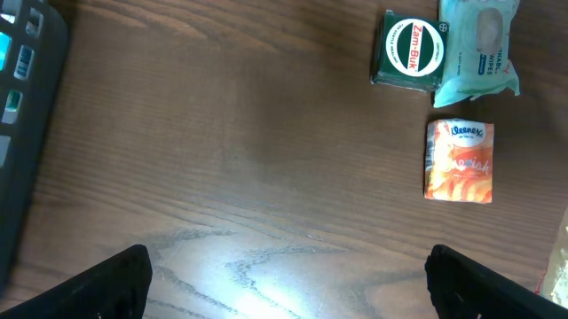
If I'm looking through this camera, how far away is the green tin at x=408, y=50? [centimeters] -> 26.4 centimeters.
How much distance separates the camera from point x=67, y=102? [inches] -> I'd say 11.1 inches.
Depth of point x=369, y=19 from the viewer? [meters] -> Its depth is about 0.293 meters.
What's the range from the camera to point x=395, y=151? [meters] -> Depth: 0.284 meters.
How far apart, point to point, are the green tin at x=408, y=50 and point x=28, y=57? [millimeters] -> It's about 323 millimeters.
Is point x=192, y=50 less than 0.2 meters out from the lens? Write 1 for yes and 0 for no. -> 0
